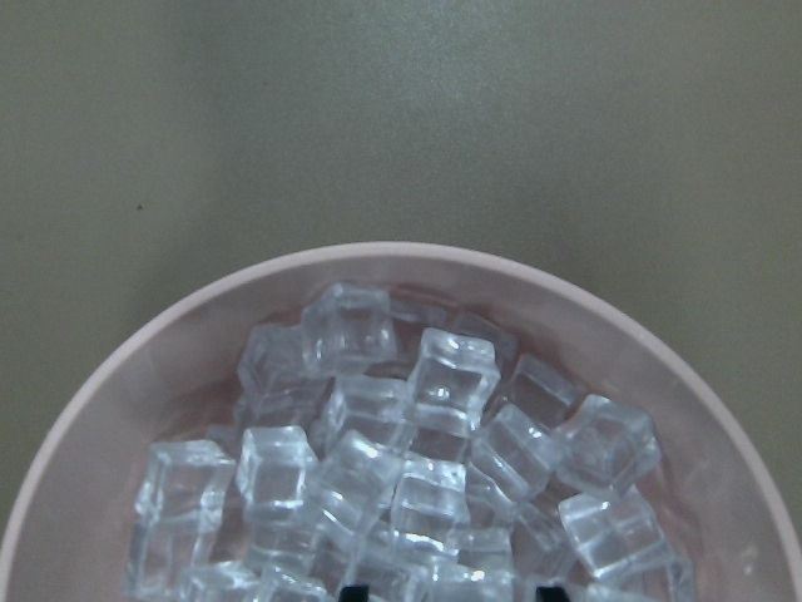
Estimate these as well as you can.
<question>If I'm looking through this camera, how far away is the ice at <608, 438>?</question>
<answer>About 17.3 cm.</answer>
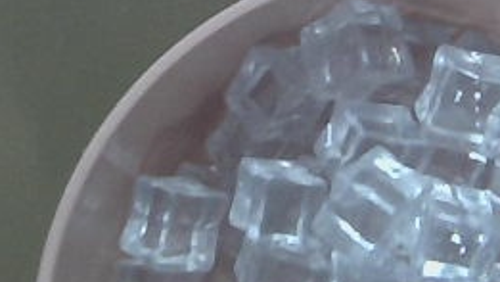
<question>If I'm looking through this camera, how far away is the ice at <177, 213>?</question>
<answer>About 25.6 cm.</answer>
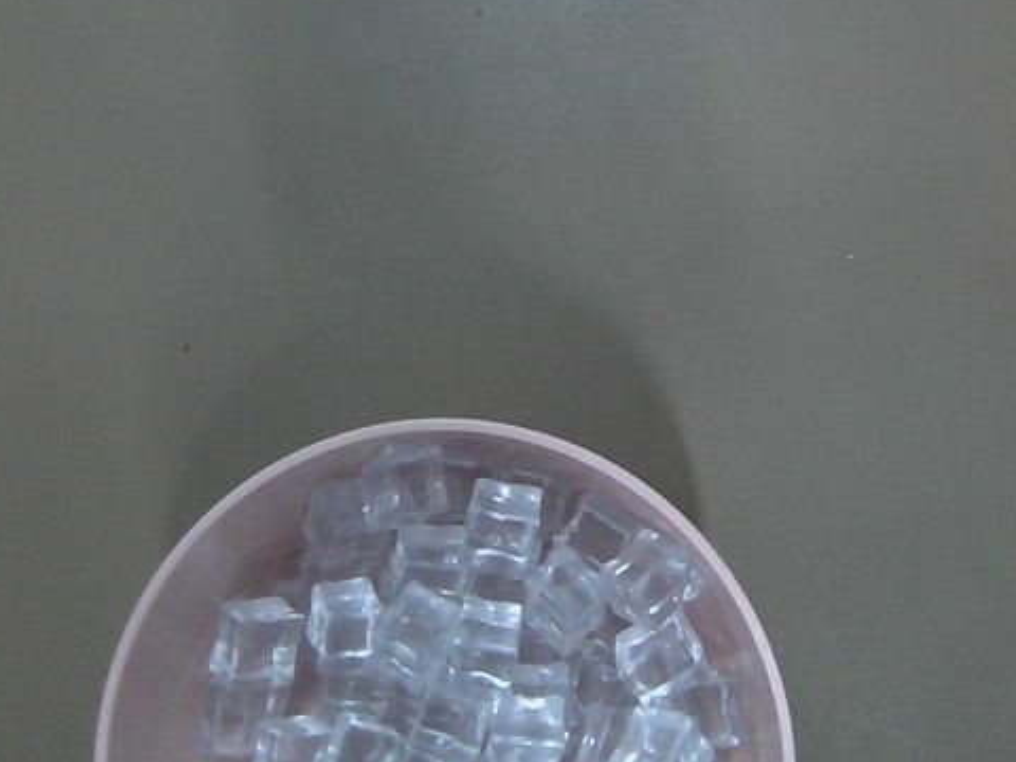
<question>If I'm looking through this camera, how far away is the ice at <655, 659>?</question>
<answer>About 31.1 cm.</answer>
